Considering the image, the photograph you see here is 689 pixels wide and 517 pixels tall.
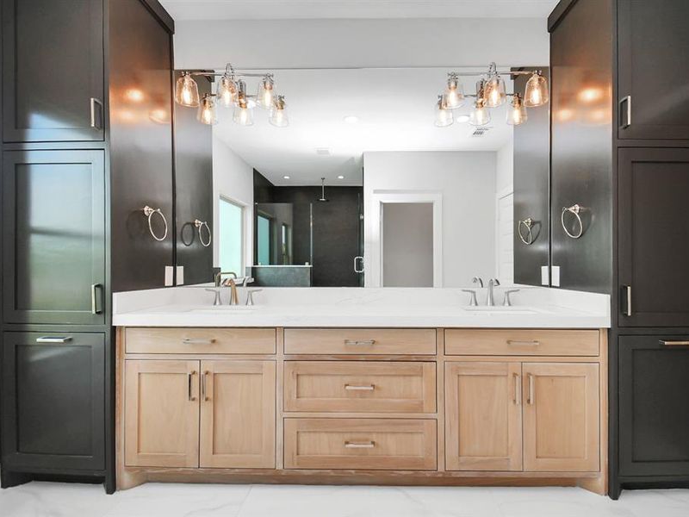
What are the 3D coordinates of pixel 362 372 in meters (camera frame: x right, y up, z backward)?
(0.08, -0.52, -1.93)

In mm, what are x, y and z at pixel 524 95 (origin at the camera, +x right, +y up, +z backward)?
(1003, 910, -2348)

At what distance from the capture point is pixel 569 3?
84.0 inches

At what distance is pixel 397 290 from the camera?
249 cm

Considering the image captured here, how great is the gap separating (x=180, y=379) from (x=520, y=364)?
153 centimetres

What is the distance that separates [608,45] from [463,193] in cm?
96

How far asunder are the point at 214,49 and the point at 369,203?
4.13 ft

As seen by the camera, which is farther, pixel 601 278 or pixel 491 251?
pixel 491 251

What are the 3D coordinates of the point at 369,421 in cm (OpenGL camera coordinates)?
(11, -74, -192)

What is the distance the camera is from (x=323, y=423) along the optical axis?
1.93m

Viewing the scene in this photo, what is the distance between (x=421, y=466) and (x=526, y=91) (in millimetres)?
1962

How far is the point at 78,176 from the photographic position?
1.95m

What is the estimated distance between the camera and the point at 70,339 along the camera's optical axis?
1947 mm

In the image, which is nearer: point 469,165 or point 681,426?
point 681,426

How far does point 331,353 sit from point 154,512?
98cm

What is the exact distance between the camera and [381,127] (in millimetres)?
2504

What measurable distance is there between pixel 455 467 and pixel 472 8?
2360 millimetres

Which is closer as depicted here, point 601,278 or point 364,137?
point 601,278

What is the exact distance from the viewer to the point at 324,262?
254 centimetres

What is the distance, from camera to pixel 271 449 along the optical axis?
1.93 m

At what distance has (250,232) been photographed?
2.59 meters
